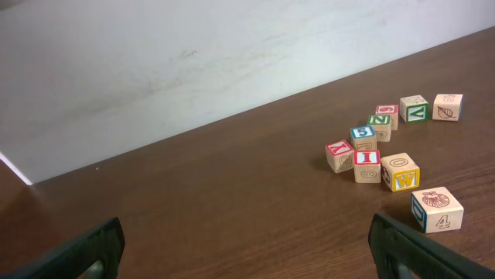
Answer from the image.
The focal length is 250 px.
<question>How far away from the fingertips is the pale block at pixel x=437, y=209?</question>
<answer>9.0 inches</answer>
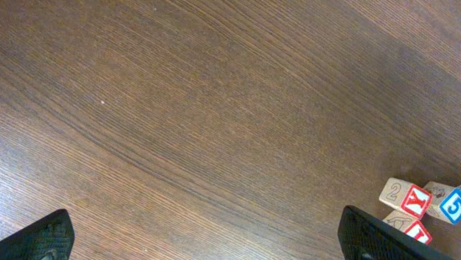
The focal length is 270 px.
<question>How far away from the fingertips is the pale block at pixel x=402, y=196?</question>
<answer>11.3 inches</answer>
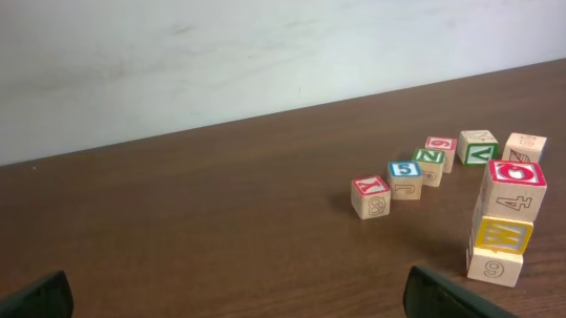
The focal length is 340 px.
<question>How far away from the fingertips is the pale block at pixel x=371, y=191?</question>
<answer>11.0 inches</answer>
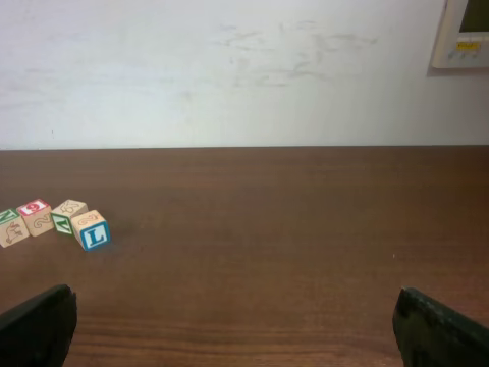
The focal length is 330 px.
<question>How far away from the fingertips is the pale block at pixel x=36, y=210?</question>
<answer>15.4 inches</answer>
